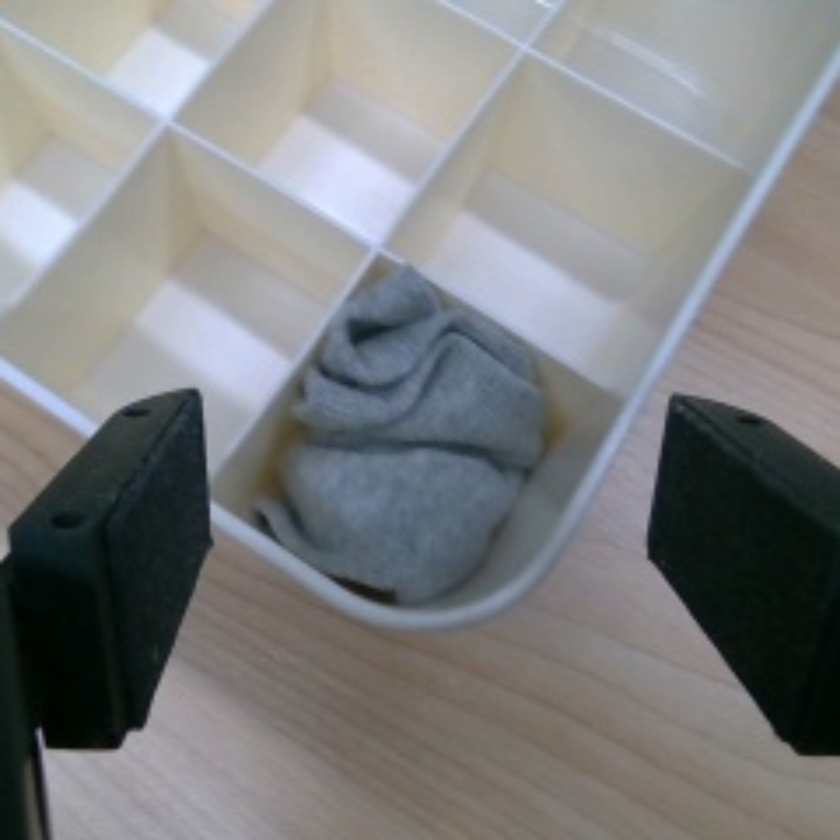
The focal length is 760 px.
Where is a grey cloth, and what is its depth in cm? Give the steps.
Position in the image: (418, 411)
Edge pixels: (307, 386), (511, 500)
Size in pixels = √((511 - 307)² + (500 - 386)²) = 234 px
Real size ≈ 5.3 cm
Distance from the camera = focal length × real size / size in pixels = 760 × 5.3 / 234 = 17.2 cm
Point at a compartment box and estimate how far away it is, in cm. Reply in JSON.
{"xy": [106, 152], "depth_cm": 21.5}
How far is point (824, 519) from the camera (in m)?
0.069
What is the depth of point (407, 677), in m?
0.189
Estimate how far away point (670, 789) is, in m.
0.183
